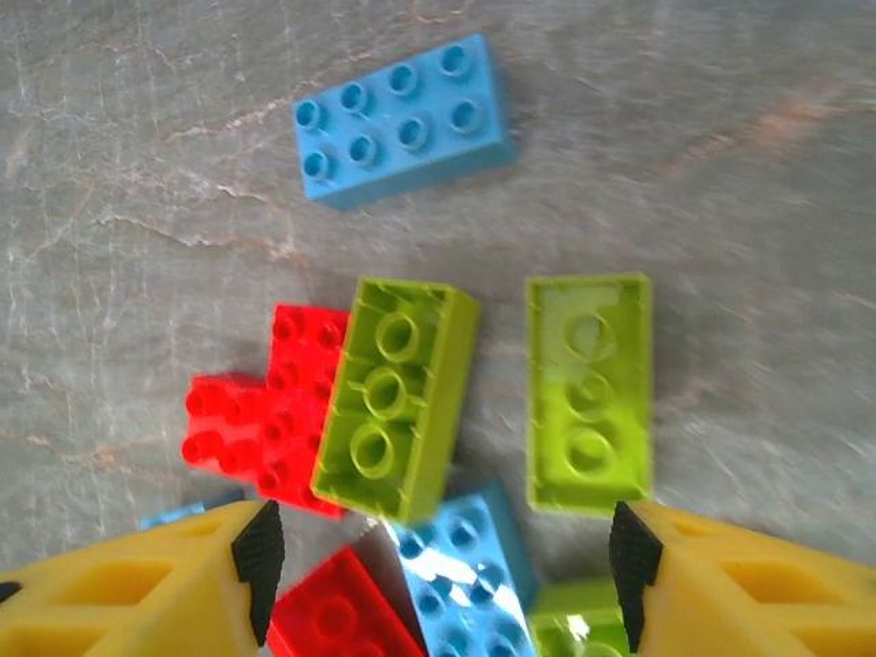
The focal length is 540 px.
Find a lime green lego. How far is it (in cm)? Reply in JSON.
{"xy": [408, 345], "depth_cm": 15.6}
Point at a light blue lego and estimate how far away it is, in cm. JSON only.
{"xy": [408, 126], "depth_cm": 15.3}
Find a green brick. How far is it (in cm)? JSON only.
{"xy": [576, 622], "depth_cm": 13.7}
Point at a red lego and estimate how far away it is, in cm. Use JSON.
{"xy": [336, 615], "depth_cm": 16.1}
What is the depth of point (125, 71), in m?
0.220
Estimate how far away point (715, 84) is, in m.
0.144
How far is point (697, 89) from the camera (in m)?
0.145
